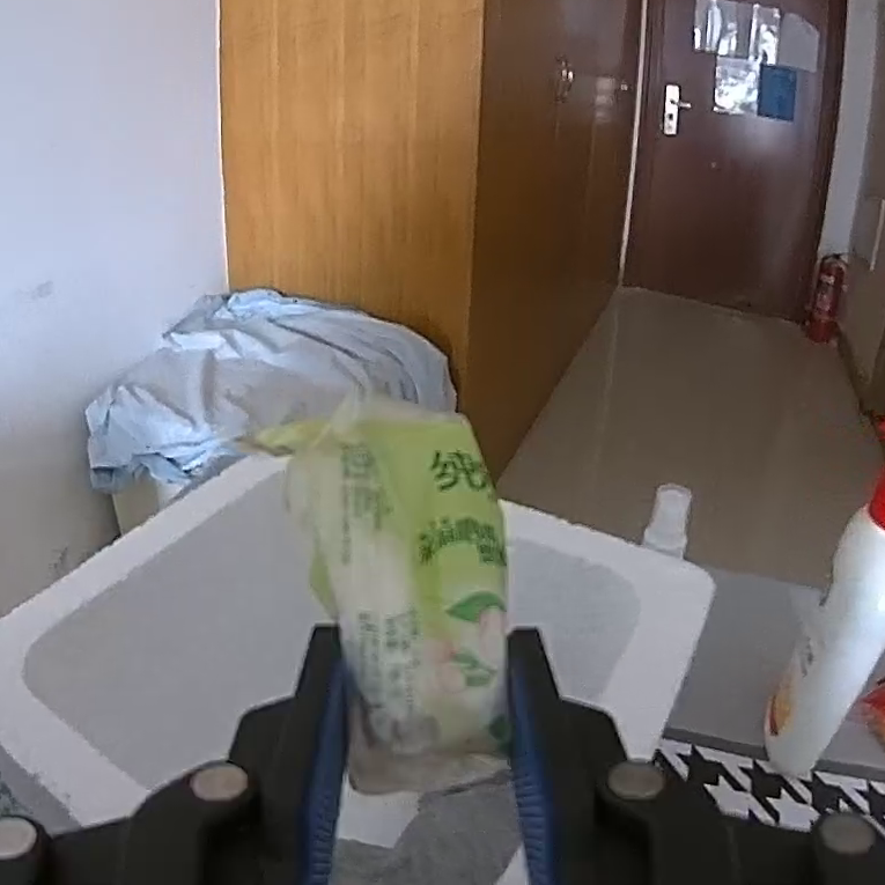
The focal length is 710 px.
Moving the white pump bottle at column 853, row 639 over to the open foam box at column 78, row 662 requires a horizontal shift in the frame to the left.
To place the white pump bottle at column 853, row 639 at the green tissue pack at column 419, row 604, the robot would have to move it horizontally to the left in the image.
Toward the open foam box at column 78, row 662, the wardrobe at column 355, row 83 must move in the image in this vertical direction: down.
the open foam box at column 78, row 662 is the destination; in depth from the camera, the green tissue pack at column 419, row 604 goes farther
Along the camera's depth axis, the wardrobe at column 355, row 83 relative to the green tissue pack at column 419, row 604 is farther.
